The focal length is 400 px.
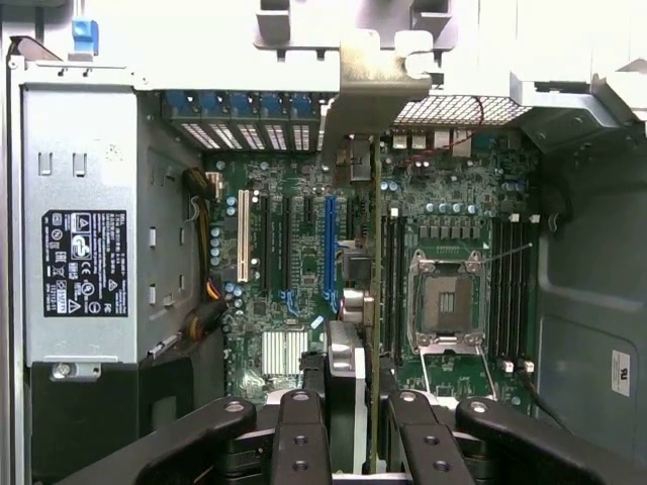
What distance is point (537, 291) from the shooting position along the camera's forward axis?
1.294ft

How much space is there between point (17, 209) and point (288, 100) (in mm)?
180

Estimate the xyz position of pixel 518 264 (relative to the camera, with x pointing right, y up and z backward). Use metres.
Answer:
(0.193, -0.016, -0.391)

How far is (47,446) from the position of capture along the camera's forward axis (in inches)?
9.34

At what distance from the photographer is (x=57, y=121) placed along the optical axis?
23.5 centimetres

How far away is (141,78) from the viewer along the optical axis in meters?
0.232

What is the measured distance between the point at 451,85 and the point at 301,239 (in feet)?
0.652

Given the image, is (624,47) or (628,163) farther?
(624,47)

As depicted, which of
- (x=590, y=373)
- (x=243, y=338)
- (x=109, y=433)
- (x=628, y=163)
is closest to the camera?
(x=109, y=433)

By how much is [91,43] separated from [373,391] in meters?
0.258

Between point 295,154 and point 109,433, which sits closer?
point 109,433

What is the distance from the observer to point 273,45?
397 millimetres

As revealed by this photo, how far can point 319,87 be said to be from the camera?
23.4 centimetres

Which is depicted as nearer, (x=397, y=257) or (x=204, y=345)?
(x=204, y=345)

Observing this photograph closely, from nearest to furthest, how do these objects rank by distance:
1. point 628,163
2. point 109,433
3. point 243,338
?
point 109,433, point 628,163, point 243,338

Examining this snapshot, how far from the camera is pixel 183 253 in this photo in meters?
0.333

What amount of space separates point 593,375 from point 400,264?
181mm

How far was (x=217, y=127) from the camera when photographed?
0.977ft

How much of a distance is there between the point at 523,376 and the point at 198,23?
0.475 metres

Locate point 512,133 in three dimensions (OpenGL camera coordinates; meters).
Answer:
(0.174, 0.104, -0.362)

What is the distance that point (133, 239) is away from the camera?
238mm

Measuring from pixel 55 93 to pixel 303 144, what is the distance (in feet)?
0.608

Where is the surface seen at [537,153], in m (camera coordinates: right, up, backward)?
(0.212, 0.094, -0.390)
